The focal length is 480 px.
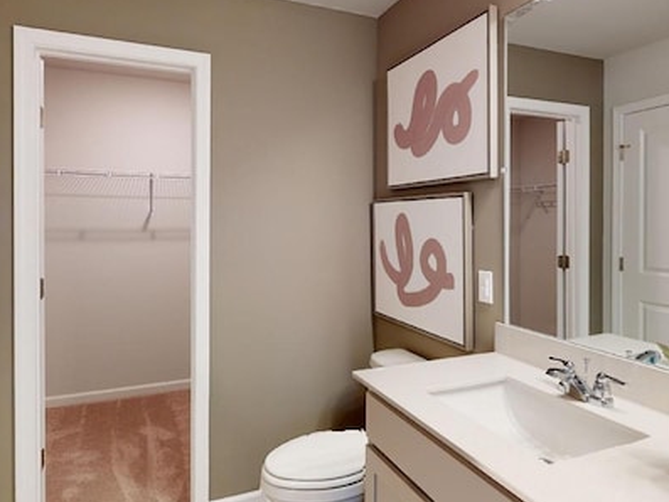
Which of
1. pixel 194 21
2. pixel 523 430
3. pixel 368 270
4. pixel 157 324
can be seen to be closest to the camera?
pixel 523 430

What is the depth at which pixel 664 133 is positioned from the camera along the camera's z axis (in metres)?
1.22

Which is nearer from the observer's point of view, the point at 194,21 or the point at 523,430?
the point at 523,430

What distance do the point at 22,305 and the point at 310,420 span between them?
1.36 meters

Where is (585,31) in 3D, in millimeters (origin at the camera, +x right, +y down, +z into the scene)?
(768, -672, 1415)

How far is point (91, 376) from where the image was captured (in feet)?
11.8

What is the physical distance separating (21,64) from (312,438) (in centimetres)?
187

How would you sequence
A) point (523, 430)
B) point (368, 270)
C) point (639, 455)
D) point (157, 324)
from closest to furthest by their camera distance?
point (639, 455)
point (523, 430)
point (368, 270)
point (157, 324)

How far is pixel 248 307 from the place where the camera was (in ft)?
7.44

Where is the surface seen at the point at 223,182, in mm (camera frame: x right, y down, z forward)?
(-507, -316, 2194)

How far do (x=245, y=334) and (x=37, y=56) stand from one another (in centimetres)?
145

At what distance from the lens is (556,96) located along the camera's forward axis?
1.54 meters

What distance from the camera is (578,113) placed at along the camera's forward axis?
57.6 inches

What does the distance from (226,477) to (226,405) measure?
334mm

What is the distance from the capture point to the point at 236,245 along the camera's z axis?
2.24 metres

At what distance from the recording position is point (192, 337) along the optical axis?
2.19 m

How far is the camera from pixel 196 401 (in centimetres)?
218

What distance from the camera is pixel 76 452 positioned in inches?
113

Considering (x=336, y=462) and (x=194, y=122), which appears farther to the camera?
(x=194, y=122)

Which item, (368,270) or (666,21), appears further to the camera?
(368,270)

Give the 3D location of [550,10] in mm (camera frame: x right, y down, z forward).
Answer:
(698, -777, 1497)

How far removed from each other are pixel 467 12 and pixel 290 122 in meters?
0.93

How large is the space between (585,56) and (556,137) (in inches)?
10.1
